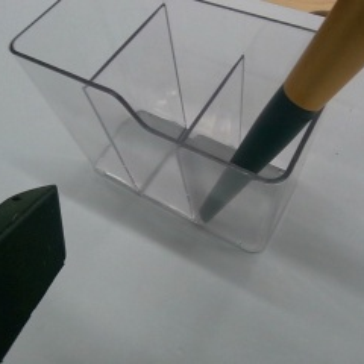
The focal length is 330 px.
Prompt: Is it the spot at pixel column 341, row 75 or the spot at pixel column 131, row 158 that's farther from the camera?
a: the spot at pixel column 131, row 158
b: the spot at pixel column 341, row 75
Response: a

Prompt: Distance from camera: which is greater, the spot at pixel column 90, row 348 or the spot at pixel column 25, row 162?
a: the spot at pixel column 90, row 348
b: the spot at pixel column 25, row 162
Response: b

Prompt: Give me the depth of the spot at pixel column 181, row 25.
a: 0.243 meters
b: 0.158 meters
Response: b

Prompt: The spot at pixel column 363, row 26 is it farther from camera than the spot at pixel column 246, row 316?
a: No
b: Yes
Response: a

